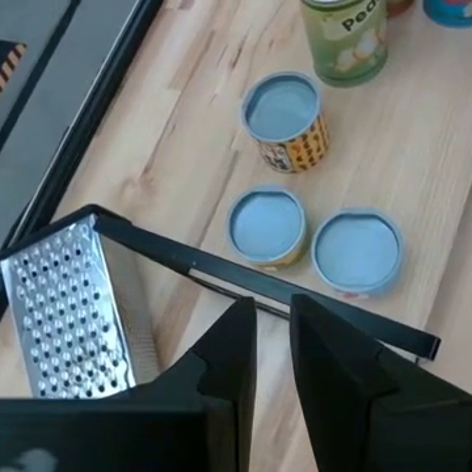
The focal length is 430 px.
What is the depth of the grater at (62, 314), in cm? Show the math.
Real size ~ 12.3 cm
Endpoints: (16, 327), (143, 293)
Apparent size = sqrt((143 - 16)**2 + (327 - 293)**2) = 131 px
Depth = focal length * real size / apparent size = 430 * 12.3 / 131 = 40.4 cm
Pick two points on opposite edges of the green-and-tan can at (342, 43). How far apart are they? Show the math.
Real size ~ 6.8 cm
Endpoints: (308, 43), (386, 43)
Apparent size = 386 - 308 = 78 px
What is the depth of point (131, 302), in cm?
40.7
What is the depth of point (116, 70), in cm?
54.3
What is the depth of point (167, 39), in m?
0.55
